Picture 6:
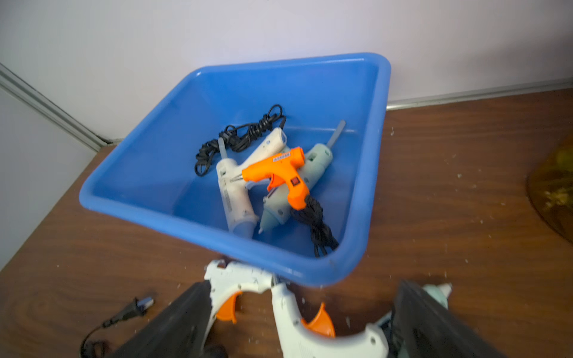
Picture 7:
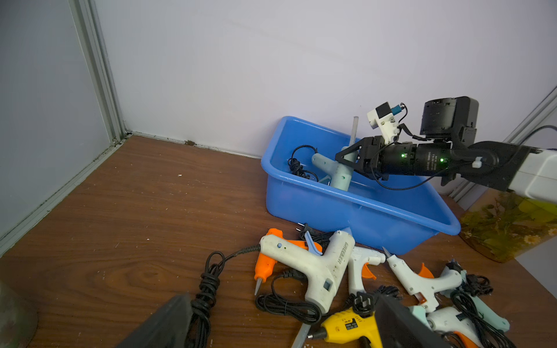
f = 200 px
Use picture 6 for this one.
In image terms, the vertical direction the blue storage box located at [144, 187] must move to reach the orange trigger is down.
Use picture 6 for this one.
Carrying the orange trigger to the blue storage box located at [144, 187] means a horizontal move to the left in the frame.
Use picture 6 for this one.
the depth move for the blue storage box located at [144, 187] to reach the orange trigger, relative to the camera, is closer
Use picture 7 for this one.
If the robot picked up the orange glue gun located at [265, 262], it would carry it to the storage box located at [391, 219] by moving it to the right in the frame.
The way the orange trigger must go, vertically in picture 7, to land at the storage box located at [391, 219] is up.
